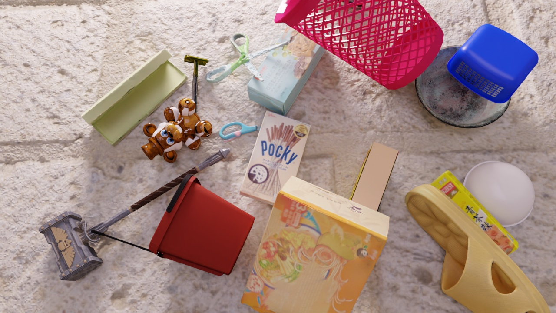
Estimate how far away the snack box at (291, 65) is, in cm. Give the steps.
Opposite edges: (305, 36), (262, 106)
Actual span across the line of sight ≈ 14.6 cm
Span in pixels = √((305 − 262)² + (106 − 36)²) = 82 px
Focal length ≈ 400 px
Distance = focal length × actual span ÷ span in pixels = 400 × 14.6 ÷ 82 = 71.2 cm
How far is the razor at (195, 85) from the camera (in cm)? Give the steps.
Opposite edges: (208, 60), (196, 108)
Actual span across the line of sight ≈ 9.1 cm
Span in pixels = √((208 − 196)² + (108 − 60)²) = 49 px
Distance = focal length × actual span ÷ span in pixels = 400 × 9.1 ÷ 49 = 74.3 cm
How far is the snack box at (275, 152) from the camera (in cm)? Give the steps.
Opposite edges: (289, 118), (261, 201)
Actual span across the line of sight ≈ 14.7 cm
Span in pixels = √((289 − 261)² + (201 − 118)²) = 88 px
Distance = focal length × actual span ÷ span in pixels = 400 × 14.7 ÷ 88 = 66.8 cm
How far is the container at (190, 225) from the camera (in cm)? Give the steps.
Opposite edges: (165, 211), (237, 258)
Actual span across the line of sight ≈ 12.7 cm
Span in pixels = √((237 − 165)² + (258 − 211)²) = 86 px
Distance = focal length × actual span ÷ span in pixels = 400 × 12.7 ÷ 86 = 59.1 cm
